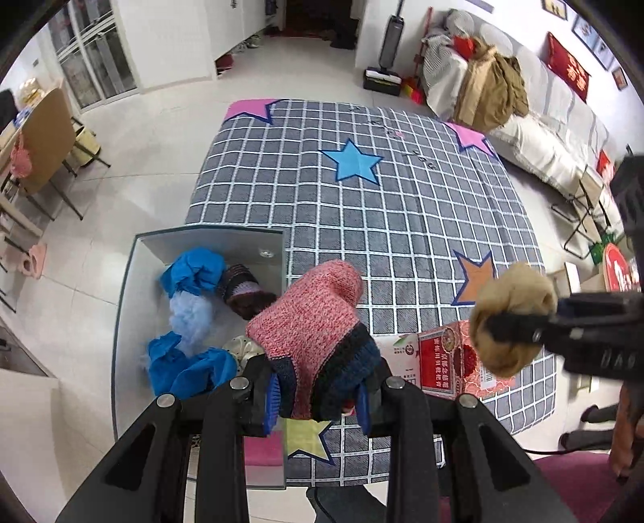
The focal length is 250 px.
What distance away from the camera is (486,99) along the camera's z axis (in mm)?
806

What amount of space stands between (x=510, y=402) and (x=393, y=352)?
0.303 metres

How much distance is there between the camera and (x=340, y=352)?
0.083 meters

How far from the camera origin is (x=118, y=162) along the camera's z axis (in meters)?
1.157

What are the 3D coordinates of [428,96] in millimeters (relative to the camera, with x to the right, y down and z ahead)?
(654, -1032, 1048)

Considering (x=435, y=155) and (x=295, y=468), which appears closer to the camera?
(x=295, y=468)

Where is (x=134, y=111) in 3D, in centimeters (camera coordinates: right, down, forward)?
(-164.3, -147.3, 139.9)

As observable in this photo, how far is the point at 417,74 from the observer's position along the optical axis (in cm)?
142.8

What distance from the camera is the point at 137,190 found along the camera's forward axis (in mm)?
1075

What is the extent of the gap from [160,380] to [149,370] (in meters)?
0.018

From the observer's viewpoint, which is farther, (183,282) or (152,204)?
(152,204)

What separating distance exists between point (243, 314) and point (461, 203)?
0.469 meters

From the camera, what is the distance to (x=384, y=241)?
395mm

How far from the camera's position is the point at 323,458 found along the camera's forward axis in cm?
26.7

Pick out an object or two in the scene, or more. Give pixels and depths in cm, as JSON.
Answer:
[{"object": "blue star", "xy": [352, 160], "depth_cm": 45.6}, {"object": "grey open bin", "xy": [133, 290], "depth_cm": 25.6}, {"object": "dark blue cuff", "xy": [358, 360], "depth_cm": 8.3}, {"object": "red printed carton", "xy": [447, 364], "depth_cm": 21.0}]

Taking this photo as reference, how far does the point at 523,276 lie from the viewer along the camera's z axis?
125 mm

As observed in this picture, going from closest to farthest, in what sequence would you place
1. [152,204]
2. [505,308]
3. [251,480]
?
[505,308], [251,480], [152,204]

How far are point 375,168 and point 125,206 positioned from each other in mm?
1325
